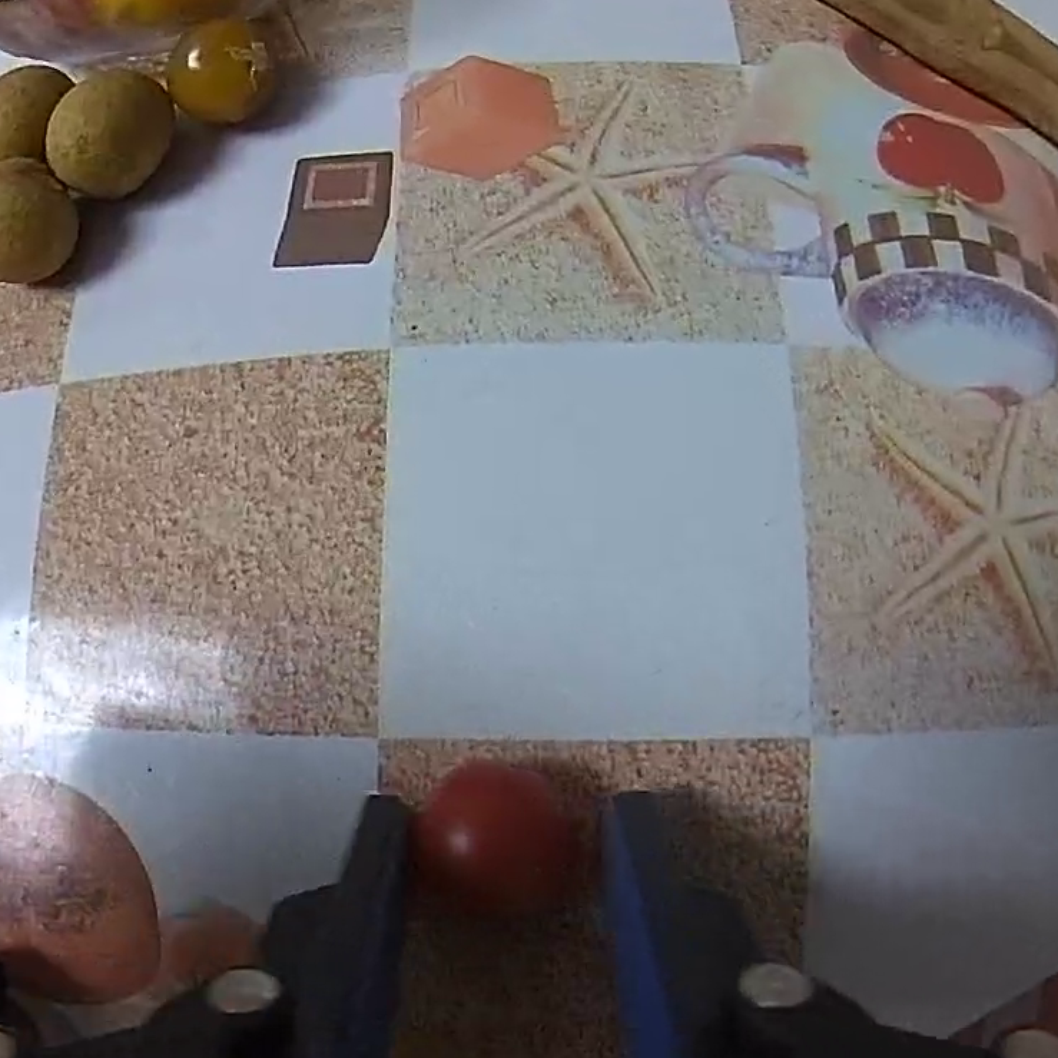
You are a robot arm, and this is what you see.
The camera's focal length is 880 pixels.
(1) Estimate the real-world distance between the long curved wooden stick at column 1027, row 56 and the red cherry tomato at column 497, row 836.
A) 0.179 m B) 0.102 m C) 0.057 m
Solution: A
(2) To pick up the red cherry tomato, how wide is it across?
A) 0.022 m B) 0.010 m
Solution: A
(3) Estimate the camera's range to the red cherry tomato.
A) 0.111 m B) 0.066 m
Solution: A
